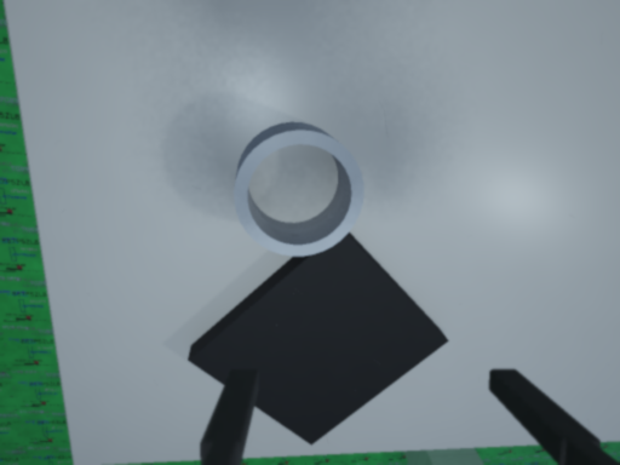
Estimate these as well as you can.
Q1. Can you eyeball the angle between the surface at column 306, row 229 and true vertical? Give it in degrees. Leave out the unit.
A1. 0

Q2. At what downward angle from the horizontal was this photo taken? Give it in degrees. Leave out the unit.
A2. 66

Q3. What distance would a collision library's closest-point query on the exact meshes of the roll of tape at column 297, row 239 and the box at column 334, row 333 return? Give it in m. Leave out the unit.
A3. 0.004

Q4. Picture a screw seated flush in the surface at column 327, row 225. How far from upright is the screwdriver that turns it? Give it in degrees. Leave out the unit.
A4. 90

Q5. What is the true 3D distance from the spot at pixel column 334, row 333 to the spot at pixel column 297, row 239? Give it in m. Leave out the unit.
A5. 0.112

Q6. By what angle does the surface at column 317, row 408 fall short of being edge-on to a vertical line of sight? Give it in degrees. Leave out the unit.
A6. 90

